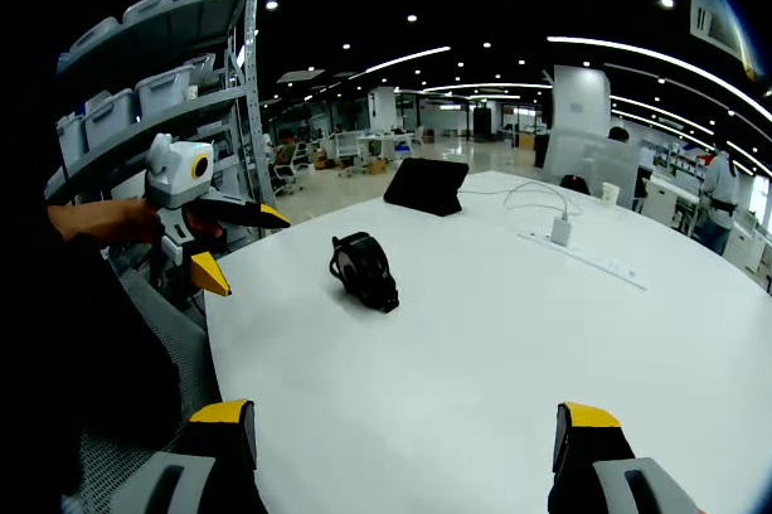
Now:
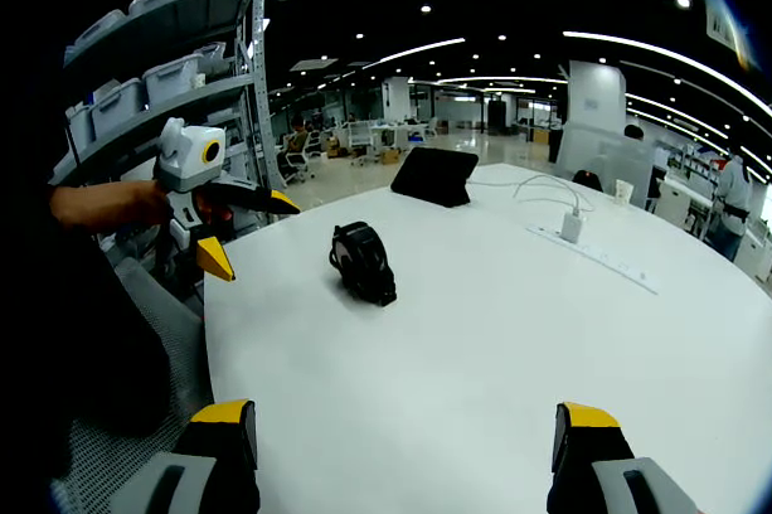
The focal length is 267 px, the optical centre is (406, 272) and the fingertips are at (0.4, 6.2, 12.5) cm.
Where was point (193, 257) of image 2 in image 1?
[187, 273]
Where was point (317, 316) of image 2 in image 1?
[319, 325]
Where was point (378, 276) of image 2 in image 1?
[381, 284]
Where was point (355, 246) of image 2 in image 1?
[359, 255]
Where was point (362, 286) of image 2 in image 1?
[365, 294]
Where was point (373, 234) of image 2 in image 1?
[375, 244]
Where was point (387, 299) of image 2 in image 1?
[390, 305]
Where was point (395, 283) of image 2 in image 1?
[397, 290]
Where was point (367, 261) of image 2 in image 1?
[370, 270]
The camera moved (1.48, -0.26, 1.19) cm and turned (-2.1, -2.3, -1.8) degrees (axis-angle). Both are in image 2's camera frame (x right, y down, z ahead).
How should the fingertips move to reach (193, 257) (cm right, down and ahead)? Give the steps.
In image 1: (187, 273)
Lens distortion: too large to triangulate
Depth ~ 19.5 cm
Right of the camera ~ -20.3 cm
Down from the camera ~ -1.4 cm
From the fingertips = (right, down, depth) - fingertips = (-20.3, -1.4, 19.5) - (0.4, 6.2, 12.5) = (-20.7, -7.6, 7.0) cm
Between the fingers? no
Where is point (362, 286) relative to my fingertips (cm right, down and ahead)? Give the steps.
In image 1: (365, 294)
Lens distortion: too large to triangulate
Depth ~ 33.4 cm
Right of the camera = (x - centre x) * depth / focal length = (362 - 406) * 33.4 / 267 = -5.5 cm
Down from the camera = (y - centre y) * depth / focal length = (286 - 272) * 33.4 / 267 = 1.8 cm
From the fingertips = (right, down, depth) - fingertips = (-5.5, 1.8, 33.4) - (0.4, 6.2, 12.5) = (-5.9, -4.4, 20.9) cm
Between the fingers? no
